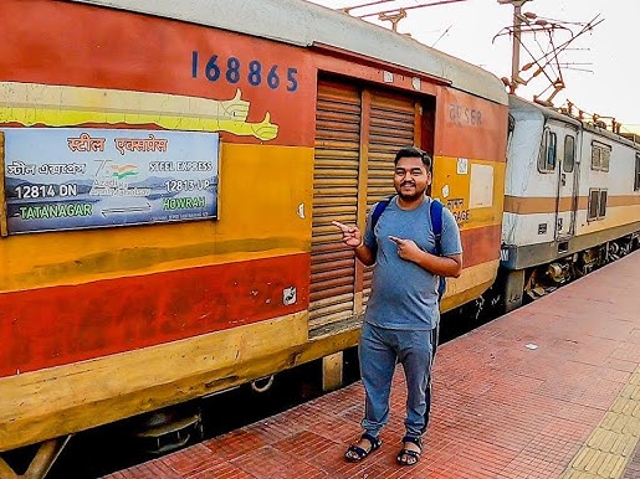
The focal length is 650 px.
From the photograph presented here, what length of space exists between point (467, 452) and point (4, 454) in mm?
2567

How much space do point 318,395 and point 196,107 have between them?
8.73 feet

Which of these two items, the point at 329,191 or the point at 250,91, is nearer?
the point at 250,91

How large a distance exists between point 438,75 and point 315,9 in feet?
5.45

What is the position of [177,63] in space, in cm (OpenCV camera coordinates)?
(-75, -92, 344)

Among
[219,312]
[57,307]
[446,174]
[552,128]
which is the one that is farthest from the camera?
[552,128]

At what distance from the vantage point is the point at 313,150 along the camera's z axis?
14.2ft

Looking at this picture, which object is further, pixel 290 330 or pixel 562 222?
pixel 562 222

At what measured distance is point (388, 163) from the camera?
5.31m

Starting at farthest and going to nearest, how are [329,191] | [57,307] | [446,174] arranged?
1. [446,174]
2. [329,191]
3. [57,307]

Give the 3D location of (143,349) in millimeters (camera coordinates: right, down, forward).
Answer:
(-925, 576, 3443)

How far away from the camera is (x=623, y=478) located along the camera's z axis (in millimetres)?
3709

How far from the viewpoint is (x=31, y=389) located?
3042 millimetres

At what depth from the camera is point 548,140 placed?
31.0ft

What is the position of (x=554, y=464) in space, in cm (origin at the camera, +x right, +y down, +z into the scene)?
(138, 133, 383)

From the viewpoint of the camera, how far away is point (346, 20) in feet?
15.4

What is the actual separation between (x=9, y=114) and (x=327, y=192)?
90.7 inches

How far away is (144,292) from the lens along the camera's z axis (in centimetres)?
341

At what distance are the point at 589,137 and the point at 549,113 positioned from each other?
2.50 m

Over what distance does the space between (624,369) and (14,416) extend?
4.96 metres

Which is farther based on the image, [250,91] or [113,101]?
[250,91]

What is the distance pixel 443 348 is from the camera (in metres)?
6.15

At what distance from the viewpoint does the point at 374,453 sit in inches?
152
